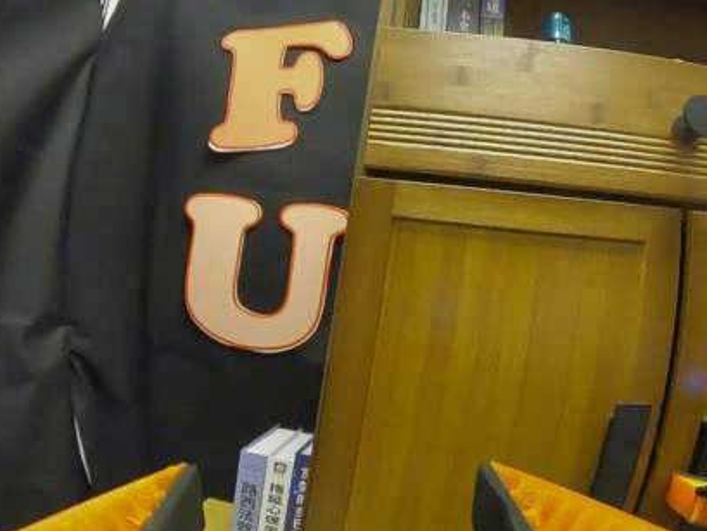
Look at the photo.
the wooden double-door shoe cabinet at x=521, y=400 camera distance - 42.4 cm.
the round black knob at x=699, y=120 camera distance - 38.0 cm.
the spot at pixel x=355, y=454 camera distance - 43.2 cm.
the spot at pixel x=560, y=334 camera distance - 42.3 cm.
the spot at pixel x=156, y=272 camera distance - 108.6 cm.
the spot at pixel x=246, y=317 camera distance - 106.6 cm.
